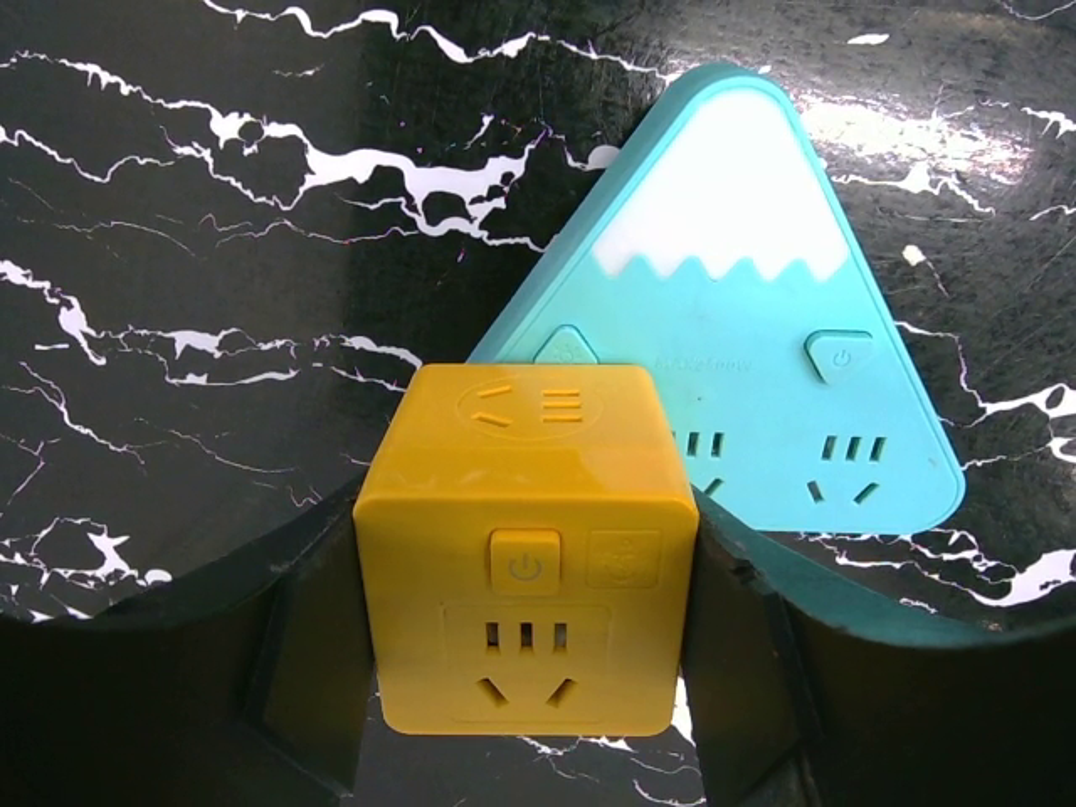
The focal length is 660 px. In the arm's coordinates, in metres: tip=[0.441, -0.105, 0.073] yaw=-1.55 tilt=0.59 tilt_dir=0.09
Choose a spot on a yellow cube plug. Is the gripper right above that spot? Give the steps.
Yellow cube plug: at (528, 516)
Where the gripper would land: (532, 494)
Offset right in the image ~ 0.001 m
Offset up in the image ~ 0.012 m, ignoring height (the point only appears below the landing spot because of the viewpoint)
Image right, in the arm's axes = (cos(yaw), sin(yaw)) = (cos(-1.55), sin(-1.55)) = (0.021, -1.000)
Image up, in the arm's axes = (-sin(yaw), cos(yaw)) = (1.000, 0.021)
Move = offset right * image right + offset up * image up = 0.001 * (0.021, -1.000) + 0.012 * (1.000, 0.021) = (0.012, -0.001) m
Target = tip + move = (0.441, -0.105) + (0.012, -0.001) = (0.453, -0.106) m
Length of the move = sqrt(0.012**2 + (-0.001)**2) = 0.012 m
Lined up (within 0.02 m)? 0.012 < 0.02, so yes
